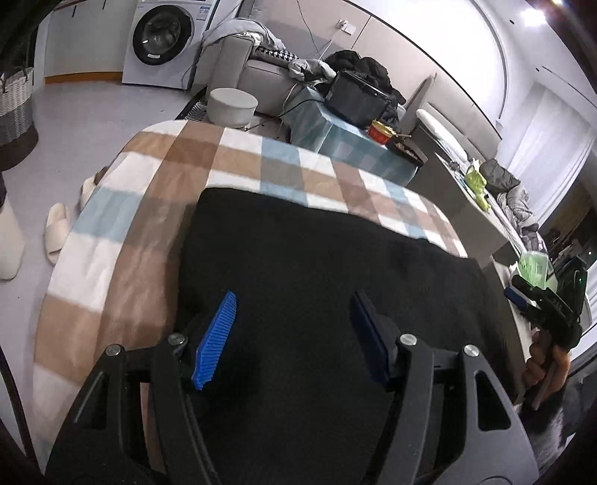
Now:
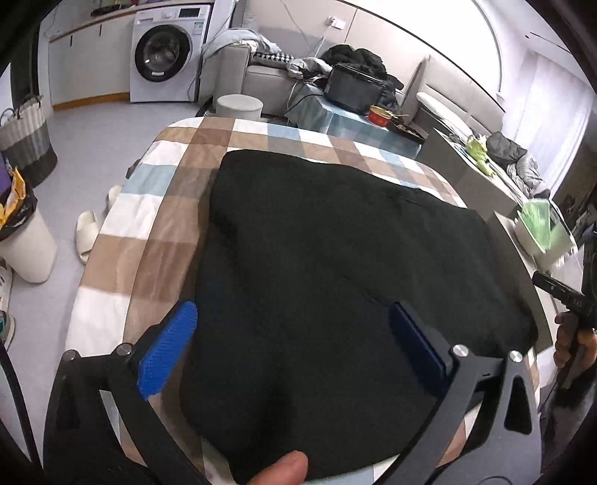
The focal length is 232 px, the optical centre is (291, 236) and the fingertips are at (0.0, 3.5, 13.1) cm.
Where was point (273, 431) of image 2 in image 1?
out of view
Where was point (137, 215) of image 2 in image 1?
[90, 271]
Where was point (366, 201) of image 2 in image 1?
[371, 259]
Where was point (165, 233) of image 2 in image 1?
[124, 305]
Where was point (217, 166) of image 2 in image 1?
[194, 203]
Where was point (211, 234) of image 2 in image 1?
[180, 316]
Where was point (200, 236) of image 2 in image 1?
[169, 316]
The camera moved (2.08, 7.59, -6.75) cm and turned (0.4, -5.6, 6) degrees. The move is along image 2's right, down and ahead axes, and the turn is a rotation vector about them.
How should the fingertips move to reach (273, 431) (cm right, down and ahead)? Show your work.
Match in image 1: out of view, so can't triangulate
Estimated depth ~ 12.2 cm
Right of the camera ~ -1.3 cm
Down from the camera ~ 14.1 cm
From the fingertips = (right, down, depth) - fingertips = (-1.3, 14.1, 12.2) - (0.0, 3.5, 13.1) = (-1.3, 10.6, -0.9) cm
Would closing now pinch that exact spot? no
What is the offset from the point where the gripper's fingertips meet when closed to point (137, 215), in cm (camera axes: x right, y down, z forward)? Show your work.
Match in image 1: (90, 271)
Lens distortion: too large to triangulate
Estimated depth ~ 22.4 cm
Right of the camera ~ -17.8 cm
Down from the camera ~ -2.4 cm
From the fingertips = (right, down, depth) - fingertips = (-17.8, -2.4, 22.4) - (0.0, 3.5, 13.1) = (-17.8, -5.9, 9.3) cm
Would closing now pinch that exact spot? no
